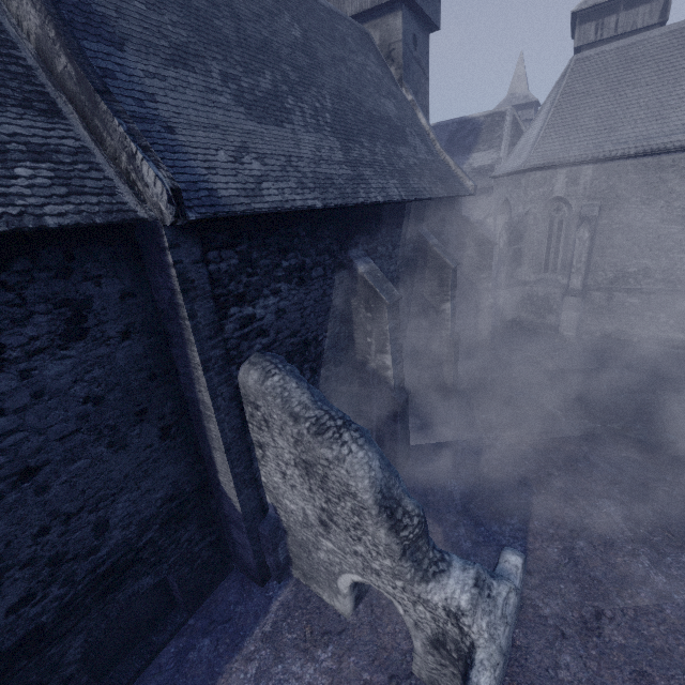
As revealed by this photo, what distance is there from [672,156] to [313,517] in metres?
17.4

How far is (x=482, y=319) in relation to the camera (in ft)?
52.3

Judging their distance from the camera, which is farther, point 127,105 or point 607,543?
point 607,543

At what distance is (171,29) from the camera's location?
18.7 feet

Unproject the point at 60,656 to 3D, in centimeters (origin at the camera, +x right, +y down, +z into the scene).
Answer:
(-379, 422, 460)

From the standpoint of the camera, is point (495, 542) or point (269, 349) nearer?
point (269, 349)

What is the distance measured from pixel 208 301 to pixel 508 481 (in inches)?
328

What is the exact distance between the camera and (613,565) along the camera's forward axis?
6570 millimetres

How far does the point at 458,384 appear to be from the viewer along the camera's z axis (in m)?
13.4

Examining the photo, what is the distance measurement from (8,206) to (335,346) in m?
5.71

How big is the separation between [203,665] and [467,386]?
11.0 m

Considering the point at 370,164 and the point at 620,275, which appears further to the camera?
the point at 620,275

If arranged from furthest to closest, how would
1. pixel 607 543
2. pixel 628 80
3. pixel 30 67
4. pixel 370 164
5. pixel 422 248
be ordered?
pixel 628 80
pixel 422 248
pixel 370 164
pixel 607 543
pixel 30 67

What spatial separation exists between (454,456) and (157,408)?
25.7 ft

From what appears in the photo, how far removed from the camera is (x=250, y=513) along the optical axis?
6.29 metres

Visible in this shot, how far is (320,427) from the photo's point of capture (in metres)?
4.98

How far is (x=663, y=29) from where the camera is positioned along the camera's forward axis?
13750 mm

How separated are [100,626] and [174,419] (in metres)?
3.07

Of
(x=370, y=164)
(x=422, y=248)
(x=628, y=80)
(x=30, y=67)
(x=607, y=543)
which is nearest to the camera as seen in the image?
(x=30, y=67)

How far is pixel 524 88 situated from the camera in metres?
36.7

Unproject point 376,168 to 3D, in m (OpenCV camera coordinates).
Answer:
(0.86, -4.46, 8.78)

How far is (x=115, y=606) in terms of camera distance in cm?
515

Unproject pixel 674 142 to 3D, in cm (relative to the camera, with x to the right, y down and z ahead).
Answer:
(1206, -724, 1243)
